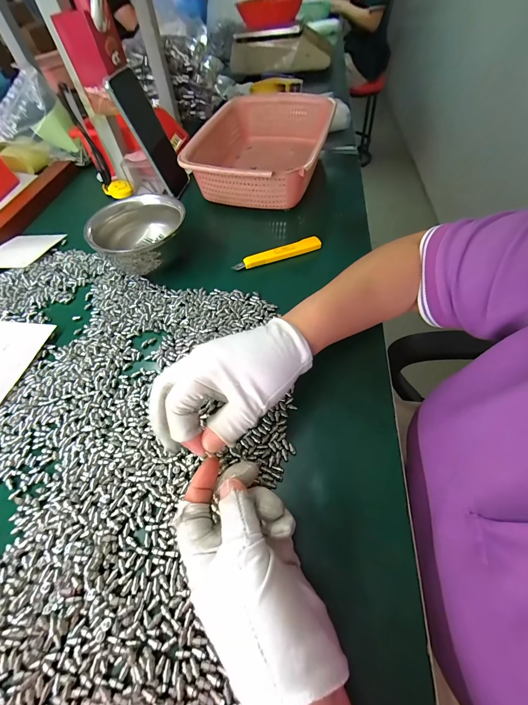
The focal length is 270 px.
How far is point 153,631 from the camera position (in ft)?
0.60

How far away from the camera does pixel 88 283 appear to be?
0.39m

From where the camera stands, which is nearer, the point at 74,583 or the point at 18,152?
the point at 74,583

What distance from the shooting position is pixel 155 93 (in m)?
0.66

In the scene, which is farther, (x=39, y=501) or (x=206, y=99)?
(x=206, y=99)

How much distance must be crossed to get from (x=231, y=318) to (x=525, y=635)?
1.075ft

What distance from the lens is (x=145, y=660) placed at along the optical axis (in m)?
0.17

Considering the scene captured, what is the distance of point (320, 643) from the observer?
0.442 feet

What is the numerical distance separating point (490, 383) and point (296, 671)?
22.3cm

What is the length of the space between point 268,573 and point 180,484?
0.375 feet

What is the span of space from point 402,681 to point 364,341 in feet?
0.81

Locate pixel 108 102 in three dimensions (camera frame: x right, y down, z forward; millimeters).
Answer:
(-229, -367, 400)

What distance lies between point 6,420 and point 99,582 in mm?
190

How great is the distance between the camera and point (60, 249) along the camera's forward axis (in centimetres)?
43.4

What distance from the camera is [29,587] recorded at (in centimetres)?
19.8

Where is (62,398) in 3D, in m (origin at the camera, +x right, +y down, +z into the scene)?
(-0.213, 0.049, 0.287)

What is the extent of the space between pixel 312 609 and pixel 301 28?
129.0 cm

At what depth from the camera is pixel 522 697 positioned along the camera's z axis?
0.15 m

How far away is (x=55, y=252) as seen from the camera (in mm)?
425

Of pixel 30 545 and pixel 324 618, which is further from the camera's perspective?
pixel 30 545

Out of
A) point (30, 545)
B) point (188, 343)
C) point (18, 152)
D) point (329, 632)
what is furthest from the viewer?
point (18, 152)

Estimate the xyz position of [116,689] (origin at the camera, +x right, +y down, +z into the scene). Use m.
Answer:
(-0.092, 0.210, 0.170)

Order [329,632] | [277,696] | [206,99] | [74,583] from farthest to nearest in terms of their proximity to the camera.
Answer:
[206,99] → [74,583] → [329,632] → [277,696]
